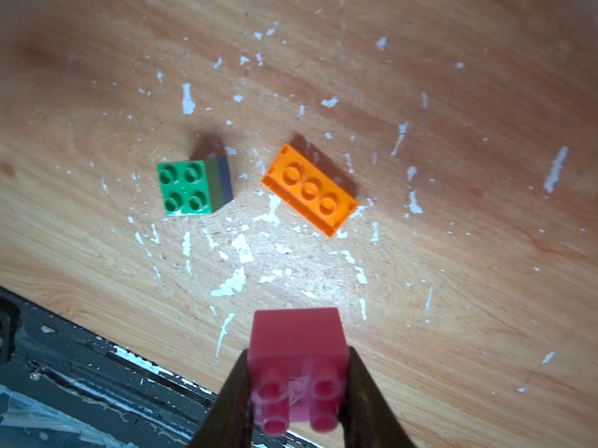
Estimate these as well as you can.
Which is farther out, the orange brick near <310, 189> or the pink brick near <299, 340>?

The orange brick.

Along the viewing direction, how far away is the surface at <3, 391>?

~28.3 centimetres.

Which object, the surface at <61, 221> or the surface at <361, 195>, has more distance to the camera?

The surface at <61, 221>.

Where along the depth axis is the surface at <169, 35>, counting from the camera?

~17.0 centimetres.

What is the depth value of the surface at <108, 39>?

~17.5 centimetres.

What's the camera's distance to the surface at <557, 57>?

~15.0 centimetres.

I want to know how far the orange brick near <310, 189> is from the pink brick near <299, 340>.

~11.4 centimetres.

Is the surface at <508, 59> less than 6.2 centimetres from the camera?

No.

